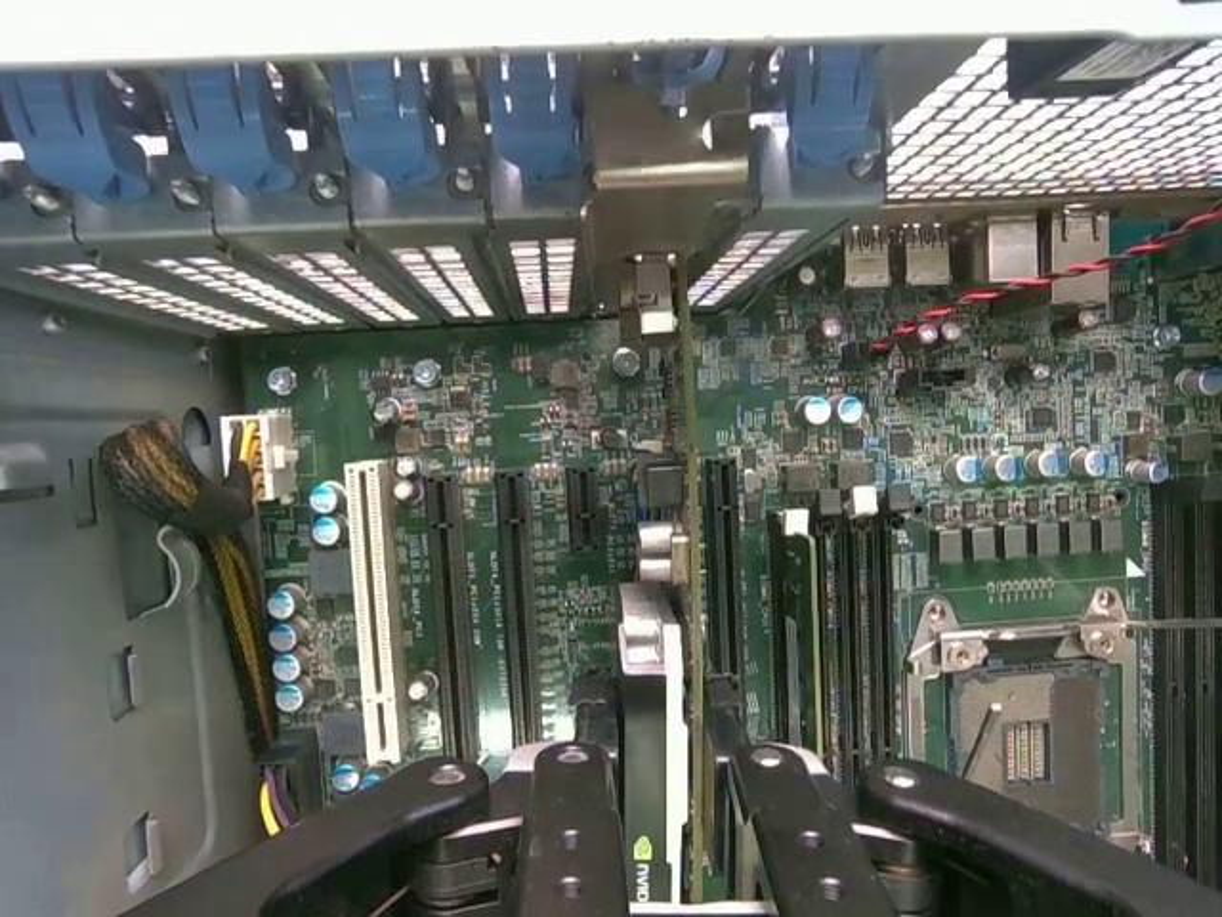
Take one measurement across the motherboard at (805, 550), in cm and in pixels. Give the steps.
True size ≈ 27.6 cm
Opposite edges: (262, 550), (1158, 550)
Apparent size = 1158 − 262 = 896 px
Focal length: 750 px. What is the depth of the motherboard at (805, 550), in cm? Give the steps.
Depth = focal length × true size / apparent size = 750 × 27.6 / 896 = 23.1 cm
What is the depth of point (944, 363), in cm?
22.7
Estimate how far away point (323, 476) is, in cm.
21.8
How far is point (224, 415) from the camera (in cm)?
21.4
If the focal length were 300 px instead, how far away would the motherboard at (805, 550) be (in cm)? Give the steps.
Depth = focal length × true size / apparent size = 300 × 27.6 / 896 = 9.2 cm
